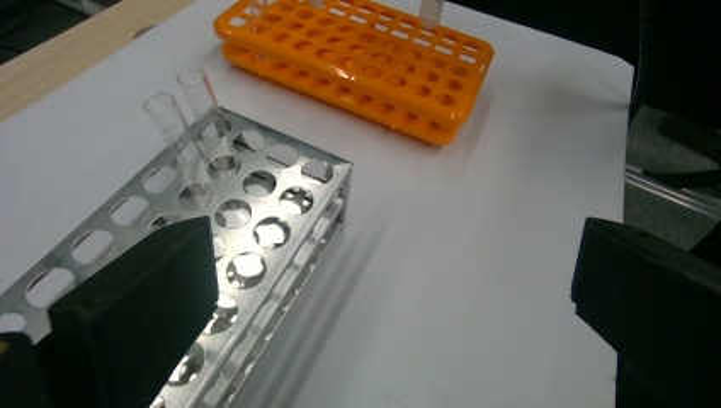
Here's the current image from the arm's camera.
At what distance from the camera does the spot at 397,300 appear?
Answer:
25.5 cm
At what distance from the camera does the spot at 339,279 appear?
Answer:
25.9 cm
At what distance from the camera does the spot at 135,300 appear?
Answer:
6.0 cm
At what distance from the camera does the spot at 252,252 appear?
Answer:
18.3 cm
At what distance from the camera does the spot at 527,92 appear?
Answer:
39.7 cm
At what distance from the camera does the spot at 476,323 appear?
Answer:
25.2 cm
